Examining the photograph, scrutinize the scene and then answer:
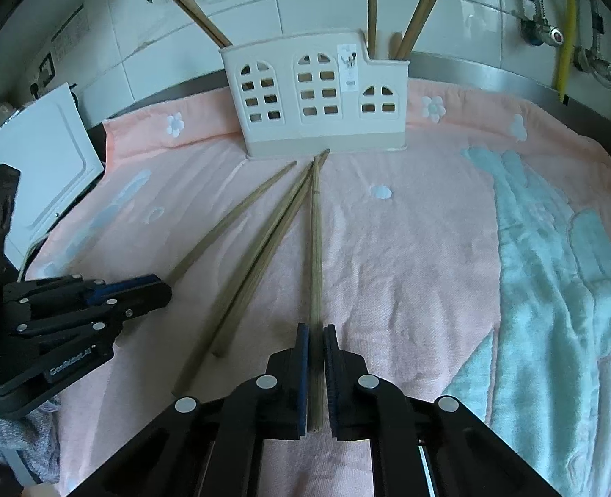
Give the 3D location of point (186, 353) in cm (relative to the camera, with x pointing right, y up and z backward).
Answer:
(-7.1, -6.1, -13.3)

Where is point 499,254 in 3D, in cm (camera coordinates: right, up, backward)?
(14.1, -0.1, -15.1)

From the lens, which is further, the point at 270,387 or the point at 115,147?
the point at 115,147

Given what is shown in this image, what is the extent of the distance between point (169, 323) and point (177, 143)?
37.2 cm

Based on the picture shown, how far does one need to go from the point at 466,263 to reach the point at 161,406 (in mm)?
209

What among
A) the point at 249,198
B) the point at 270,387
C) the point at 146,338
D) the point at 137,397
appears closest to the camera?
the point at 270,387

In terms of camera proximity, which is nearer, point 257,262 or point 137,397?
point 137,397

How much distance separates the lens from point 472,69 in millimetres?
244

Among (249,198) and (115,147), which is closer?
(249,198)

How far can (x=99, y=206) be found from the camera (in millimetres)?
321

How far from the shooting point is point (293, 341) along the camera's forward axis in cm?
13.2

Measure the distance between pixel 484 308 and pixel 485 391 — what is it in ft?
0.17

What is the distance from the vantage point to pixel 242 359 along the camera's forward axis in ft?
0.42

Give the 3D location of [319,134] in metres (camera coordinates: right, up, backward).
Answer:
(0.015, 0.124, -0.266)

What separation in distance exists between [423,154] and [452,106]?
0.12 meters

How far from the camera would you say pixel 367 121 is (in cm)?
25.1

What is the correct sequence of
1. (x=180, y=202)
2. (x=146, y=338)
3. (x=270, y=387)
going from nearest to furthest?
(x=270, y=387), (x=146, y=338), (x=180, y=202)

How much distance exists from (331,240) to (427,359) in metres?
0.10

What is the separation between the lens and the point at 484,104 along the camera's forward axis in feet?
0.87

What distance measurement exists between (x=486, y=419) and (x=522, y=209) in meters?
0.20

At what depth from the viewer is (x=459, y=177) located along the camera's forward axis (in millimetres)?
226

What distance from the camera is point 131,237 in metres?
0.23

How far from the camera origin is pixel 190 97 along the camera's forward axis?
1.147ft
